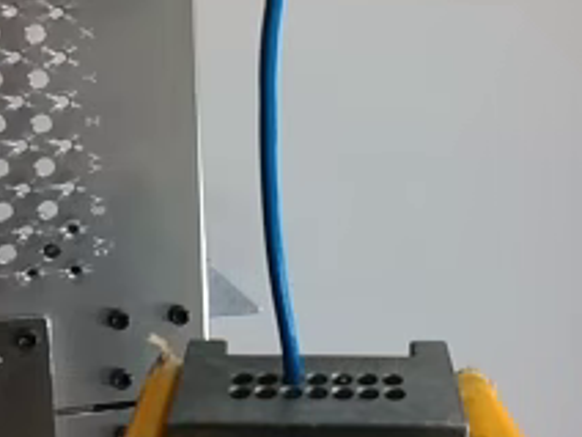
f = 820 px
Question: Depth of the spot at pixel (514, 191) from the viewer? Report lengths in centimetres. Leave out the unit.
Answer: 121.2

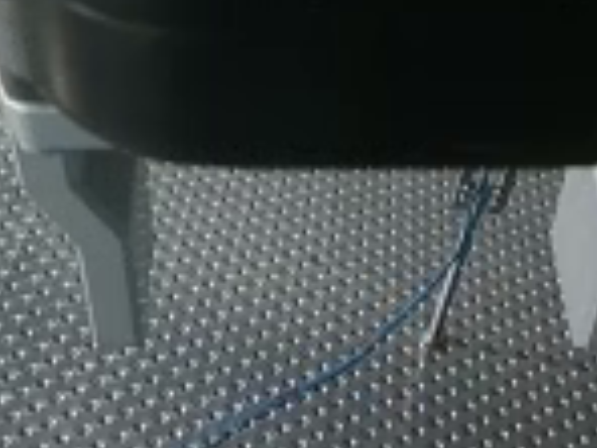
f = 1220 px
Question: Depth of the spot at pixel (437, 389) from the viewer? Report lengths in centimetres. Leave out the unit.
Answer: 75.2

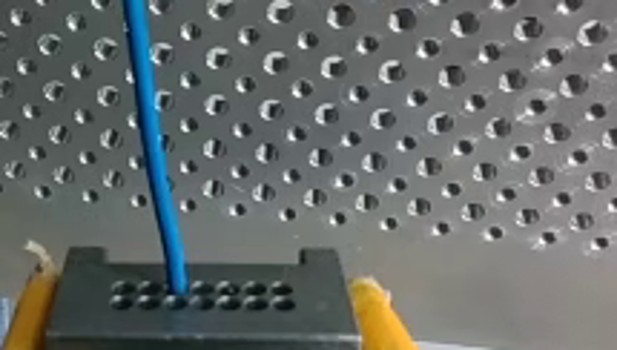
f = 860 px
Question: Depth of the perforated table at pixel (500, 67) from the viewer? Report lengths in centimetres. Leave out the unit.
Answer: 30.4

